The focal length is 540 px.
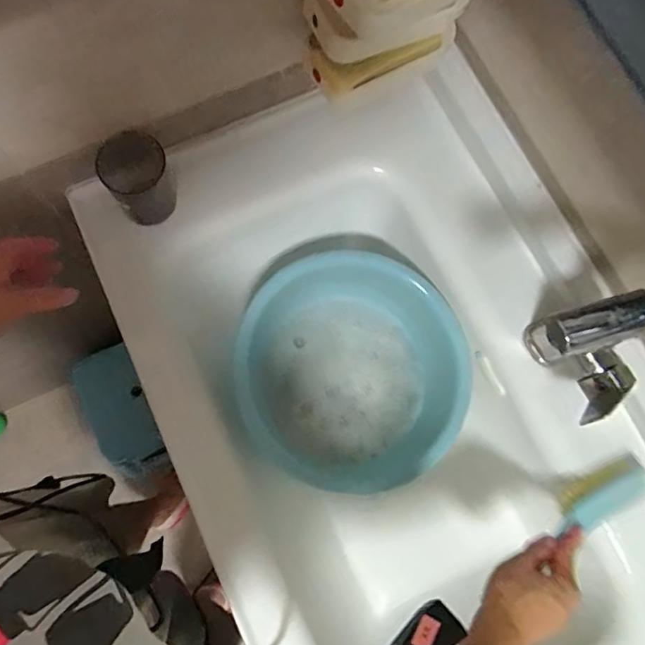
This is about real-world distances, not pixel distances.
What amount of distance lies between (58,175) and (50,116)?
0.336ft

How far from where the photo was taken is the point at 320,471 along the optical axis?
26.05 inches

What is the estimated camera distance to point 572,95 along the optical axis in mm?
544

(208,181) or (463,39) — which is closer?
(463,39)

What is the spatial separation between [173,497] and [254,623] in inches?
29.22

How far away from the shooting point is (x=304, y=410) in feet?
2.250

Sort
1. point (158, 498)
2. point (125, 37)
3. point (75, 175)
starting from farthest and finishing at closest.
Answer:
point (158, 498)
point (75, 175)
point (125, 37)

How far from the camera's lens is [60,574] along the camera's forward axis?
37.2 centimetres

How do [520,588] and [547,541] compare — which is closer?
[520,588]

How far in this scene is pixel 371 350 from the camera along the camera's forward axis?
719 mm

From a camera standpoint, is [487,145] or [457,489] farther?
[457,489]

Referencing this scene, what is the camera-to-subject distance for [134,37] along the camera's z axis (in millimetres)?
469

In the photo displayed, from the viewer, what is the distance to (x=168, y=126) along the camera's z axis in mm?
618

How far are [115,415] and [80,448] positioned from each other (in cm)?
15.8

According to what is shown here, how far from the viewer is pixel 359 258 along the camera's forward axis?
65.6 centimetres

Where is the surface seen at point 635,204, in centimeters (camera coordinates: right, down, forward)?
(29.3, -11.1, 53.9)

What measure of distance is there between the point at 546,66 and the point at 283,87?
0.940 ft

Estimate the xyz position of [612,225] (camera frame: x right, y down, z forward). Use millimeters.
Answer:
(285, -96, 564)

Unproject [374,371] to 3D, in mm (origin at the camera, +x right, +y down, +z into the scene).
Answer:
(66, 65, 717)

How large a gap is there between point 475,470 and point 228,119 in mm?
560

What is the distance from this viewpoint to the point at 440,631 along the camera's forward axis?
1.307 ft

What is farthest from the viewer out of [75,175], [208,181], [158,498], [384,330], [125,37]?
[158,498]

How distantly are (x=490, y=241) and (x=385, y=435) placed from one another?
276mm
